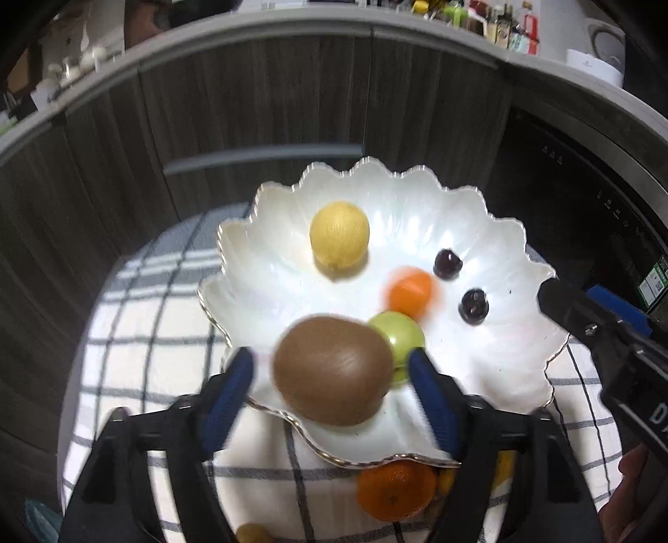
Verify: width of the blurred brown kiwi located at column 332, row 370 > 30mm? Return a boolean.
Answer:
True
Compute the depth of the blurred brown kiwi located at column 332, row 370 in camera coordinates. (in millimeters)
Answer:
Roughly 106mm.
